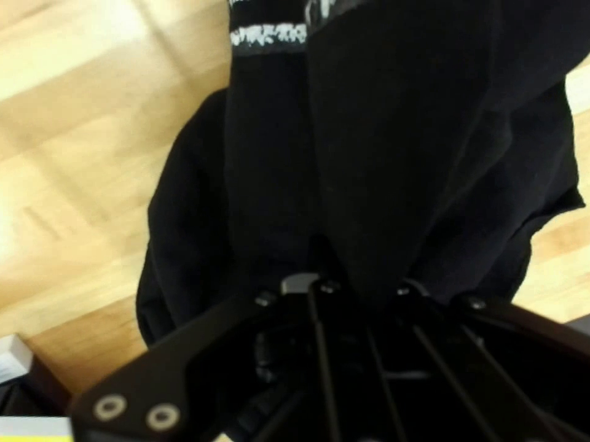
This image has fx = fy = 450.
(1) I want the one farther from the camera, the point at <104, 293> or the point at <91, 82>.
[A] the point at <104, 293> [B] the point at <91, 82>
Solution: A
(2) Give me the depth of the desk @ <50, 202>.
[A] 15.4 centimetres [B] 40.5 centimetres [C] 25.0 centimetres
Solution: C
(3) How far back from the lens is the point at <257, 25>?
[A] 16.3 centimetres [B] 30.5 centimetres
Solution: A
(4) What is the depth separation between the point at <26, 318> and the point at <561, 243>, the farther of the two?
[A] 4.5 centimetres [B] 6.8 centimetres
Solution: A
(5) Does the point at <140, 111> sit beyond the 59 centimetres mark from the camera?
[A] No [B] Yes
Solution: A
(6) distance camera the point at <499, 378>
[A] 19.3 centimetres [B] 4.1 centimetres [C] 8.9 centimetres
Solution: C
